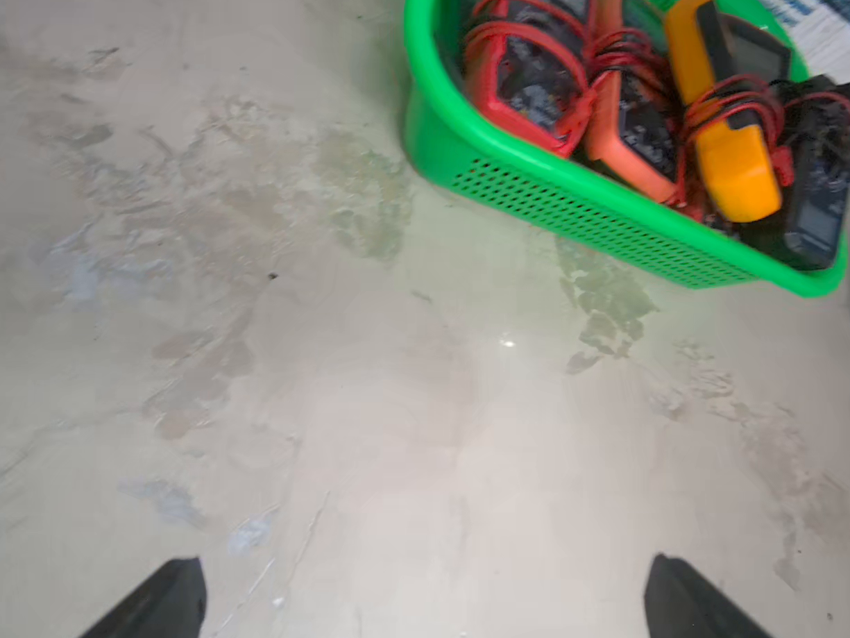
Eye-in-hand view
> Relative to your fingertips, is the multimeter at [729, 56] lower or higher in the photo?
higher
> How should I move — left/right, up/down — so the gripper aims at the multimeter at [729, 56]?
right by 7.1 inches, up by 3.7 inches
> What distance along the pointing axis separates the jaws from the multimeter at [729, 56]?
~9.9 inches
